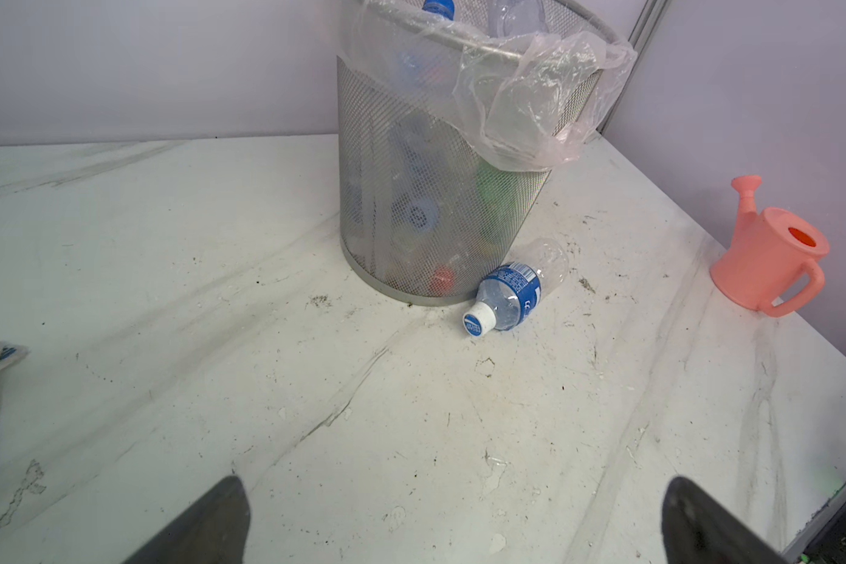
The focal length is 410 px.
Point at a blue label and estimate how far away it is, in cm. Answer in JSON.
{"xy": [516, 275], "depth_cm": 45.8}
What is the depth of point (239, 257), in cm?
46.3
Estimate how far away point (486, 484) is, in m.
0.367
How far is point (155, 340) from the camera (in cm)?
37.9
